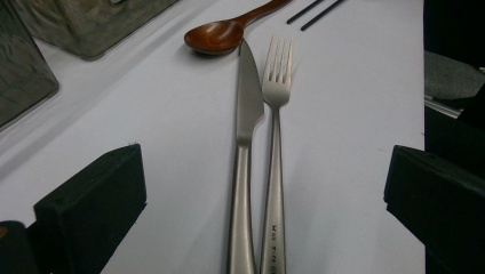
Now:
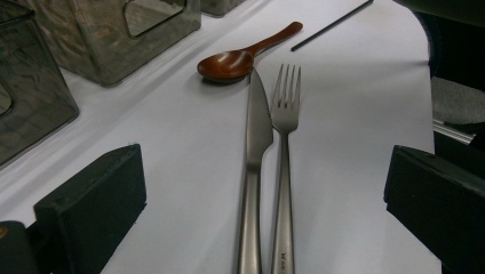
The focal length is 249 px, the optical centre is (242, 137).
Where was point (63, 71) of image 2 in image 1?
[38, 42]
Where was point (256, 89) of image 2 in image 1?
[247, 61]
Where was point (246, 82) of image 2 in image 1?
[236, 54]
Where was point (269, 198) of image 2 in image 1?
[260, 171]
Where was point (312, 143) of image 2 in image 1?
[304, 116]
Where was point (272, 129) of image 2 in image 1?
[263, 102]
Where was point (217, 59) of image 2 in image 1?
[206, 30]
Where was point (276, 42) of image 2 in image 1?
[267, 12]
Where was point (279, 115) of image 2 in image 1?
[270, 89]
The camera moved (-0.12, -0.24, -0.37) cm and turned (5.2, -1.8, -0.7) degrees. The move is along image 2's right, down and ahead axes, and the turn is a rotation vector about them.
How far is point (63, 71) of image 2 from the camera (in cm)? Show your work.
Match in image 1: (38, 42)
Lens distortion: small
With the camera's turn undone = (38, 42) rotated by (-5.2, 1.8, 0.7) degrees = (57, 67)
Parallax in x = 57 - 63 = -6 px, too small to triangulate
Depth by eye ≈ 22.6 cm
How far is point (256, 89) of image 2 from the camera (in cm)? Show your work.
Match in image 1: (247, 61)
Lens distortion: small
With the camera's turn undone = (247, 61) rotated by (-5.2, 1.8, 0.7) degrees = (255, 85)
Parallax in y = 85 - 89 = -4 px, too small to triangulate
Depth by eye ≈ 22.9 cm
